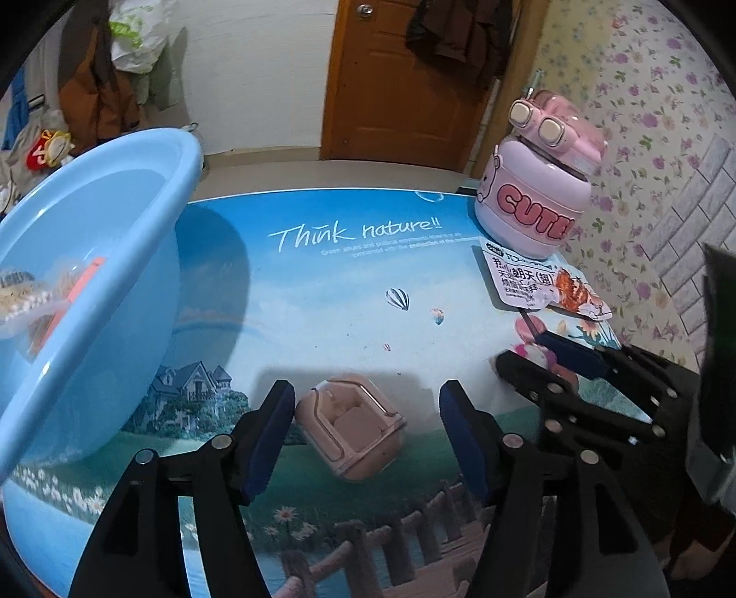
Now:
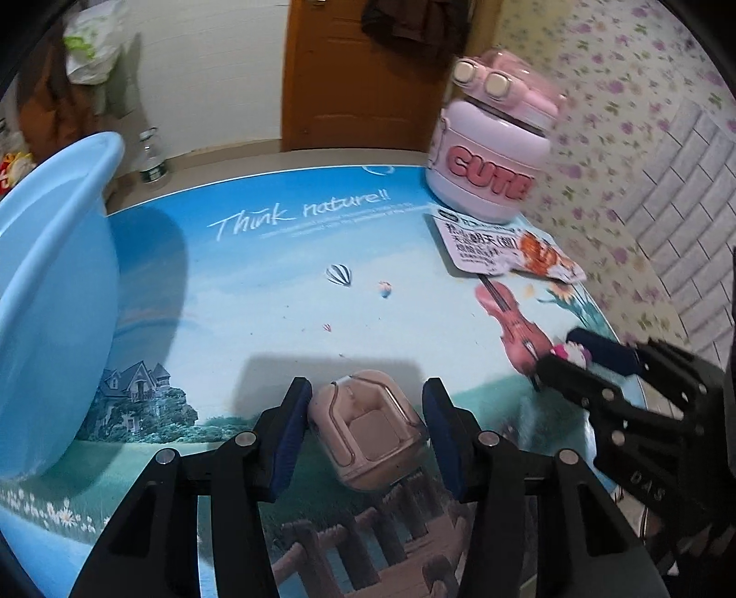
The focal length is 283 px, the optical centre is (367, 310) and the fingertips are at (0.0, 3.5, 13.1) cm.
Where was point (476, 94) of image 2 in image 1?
[529, 135]
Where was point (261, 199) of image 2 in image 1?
[320, 214]
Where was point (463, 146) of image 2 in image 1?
[514, 185]
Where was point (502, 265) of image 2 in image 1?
[539, 301]
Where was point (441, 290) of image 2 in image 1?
[487, 321]
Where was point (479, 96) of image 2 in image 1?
[532, 138]
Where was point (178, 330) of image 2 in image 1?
[240, 335]
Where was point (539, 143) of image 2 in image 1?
[582, 187]
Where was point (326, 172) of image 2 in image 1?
[381, 194]
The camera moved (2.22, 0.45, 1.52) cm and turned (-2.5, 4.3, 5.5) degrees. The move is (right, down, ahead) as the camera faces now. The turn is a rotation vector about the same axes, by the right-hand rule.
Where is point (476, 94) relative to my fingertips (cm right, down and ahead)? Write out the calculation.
In image 1: (529, 135)
Lens distortion: too large to triangulate
Depth by eye ≈ 16.2 cm
Right of the camera ≈ 8.6 cm
Down from the camera ≈ -17.0 cm
From the fingertips = (right, down, depth) - fingertips = (8.6, -17.0, 16.2) - (0.0, 3.5, 13.1) = (8.6, -20.5, 3.1) cm
Would closing now pinch that exact spot? no
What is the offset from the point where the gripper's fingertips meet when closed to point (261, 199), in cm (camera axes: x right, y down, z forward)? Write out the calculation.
In image 1: (320, 214)
Lens distortion: too large to triangulate
Depth by eye ≈ 21.2 cm
Right of the camera ≈ -8.8 cm
Down from the camera ≈ -9.3 cm
From the fingertips = (right, down, depth) - fingertips = (-8.8, -9.3, 21.2) - (0.0, 3.5, 13.1) = (-8.8, -12.8, 8.1) cm
Would closing now pinch that exact spot? no
